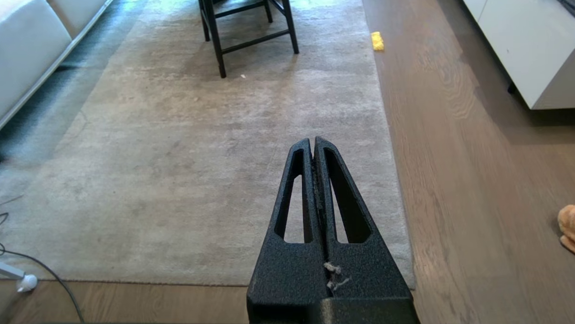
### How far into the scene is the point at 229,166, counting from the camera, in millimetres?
1199 millimetres from the camera.

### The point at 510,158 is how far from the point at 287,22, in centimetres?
Straight line: 112.3 centimetres.

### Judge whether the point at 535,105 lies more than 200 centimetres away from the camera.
No

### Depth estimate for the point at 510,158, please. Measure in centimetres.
111.0 centimetres.

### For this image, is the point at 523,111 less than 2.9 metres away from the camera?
Yes

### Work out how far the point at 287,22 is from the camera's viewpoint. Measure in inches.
Somewhere near 59.8 inches.

